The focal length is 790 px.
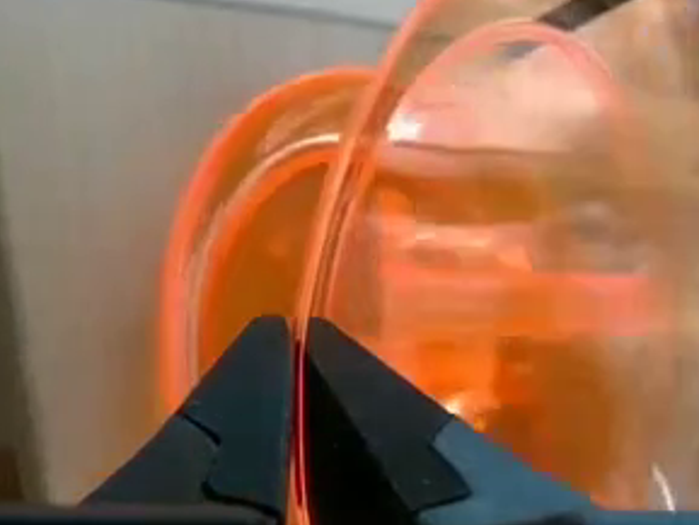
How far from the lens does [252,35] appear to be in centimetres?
20.4

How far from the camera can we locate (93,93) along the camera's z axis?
16.5cm

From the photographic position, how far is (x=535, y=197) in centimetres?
17.6

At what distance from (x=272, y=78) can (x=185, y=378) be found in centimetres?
8.9

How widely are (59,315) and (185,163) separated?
49 millimetres

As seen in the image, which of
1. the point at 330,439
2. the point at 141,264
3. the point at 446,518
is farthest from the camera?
the point at 141,264

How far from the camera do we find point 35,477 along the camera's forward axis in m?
0.141

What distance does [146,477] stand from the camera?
0.202 ft

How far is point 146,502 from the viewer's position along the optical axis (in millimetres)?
58

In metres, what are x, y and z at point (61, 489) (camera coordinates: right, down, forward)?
(-0.054, 0.042, 0.142)

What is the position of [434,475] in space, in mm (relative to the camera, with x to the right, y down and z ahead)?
(6, 17, 66)

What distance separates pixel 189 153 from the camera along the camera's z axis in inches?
7.09

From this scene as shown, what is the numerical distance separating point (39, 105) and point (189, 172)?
0.038m

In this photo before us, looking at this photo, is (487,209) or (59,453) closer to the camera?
(59,453)

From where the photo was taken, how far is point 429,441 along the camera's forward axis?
72 mm

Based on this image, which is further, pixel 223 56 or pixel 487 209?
pixel 223 56

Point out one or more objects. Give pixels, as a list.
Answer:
- resting orange plate [221,247]
